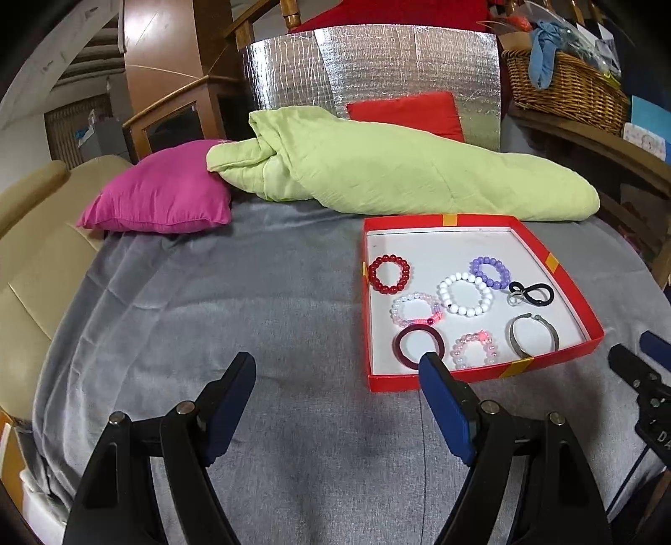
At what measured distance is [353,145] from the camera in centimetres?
39.6

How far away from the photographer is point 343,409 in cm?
20.2

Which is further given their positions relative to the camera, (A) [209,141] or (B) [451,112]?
(B) [451,112]

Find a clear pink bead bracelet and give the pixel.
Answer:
[416, 310]

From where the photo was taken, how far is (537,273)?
275mm

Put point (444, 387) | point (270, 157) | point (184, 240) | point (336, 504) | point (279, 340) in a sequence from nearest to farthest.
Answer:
point (444, 387), point (336, 504), point (279, 340), point (270, 157), point (184, 240)

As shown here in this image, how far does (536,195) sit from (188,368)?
629mm

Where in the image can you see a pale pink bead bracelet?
[475, 350]

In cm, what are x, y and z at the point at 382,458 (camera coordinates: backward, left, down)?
(-16.5, -3.7, 13.2)

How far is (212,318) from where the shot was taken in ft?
1.018

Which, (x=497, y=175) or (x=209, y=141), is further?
(x=209, y=141)

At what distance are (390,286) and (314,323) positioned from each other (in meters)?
0.096

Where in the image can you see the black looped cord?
[533,294]

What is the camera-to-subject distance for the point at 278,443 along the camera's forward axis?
7.24 inches

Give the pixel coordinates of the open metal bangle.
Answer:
[534,334]

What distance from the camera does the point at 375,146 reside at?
392 millimetres

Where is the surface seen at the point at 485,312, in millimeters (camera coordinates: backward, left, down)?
(-247, -165, 26)

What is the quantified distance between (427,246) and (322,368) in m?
0.232

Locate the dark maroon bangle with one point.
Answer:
[418,342]

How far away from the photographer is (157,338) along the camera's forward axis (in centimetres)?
29.8

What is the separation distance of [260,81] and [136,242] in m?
0.786

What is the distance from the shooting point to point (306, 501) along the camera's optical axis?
5.73 inches
